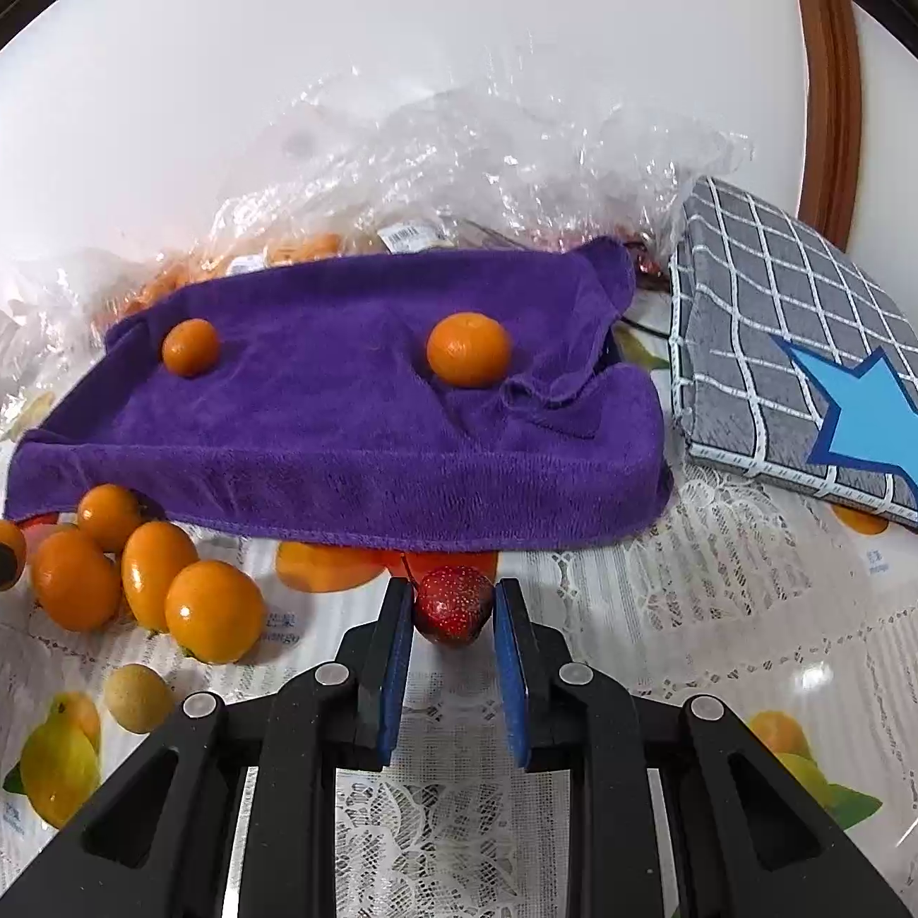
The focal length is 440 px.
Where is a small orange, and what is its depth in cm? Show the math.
Pixel: (470, 345)
Edge pixels: (426, 346), (510, 353)
Size in the image = √((510 - 426)² + (353 - 346)²) = 84 px
Physical size ≈ 4.0 cm
Distance = focal length × physical size / size in the image = 440 × 4.0 / 84 = 21.0 cm
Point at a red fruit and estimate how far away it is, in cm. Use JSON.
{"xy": [454, 597], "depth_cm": 11.1}
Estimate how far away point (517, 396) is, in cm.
18.4
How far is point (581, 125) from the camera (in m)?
0.220
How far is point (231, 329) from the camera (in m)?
0.289
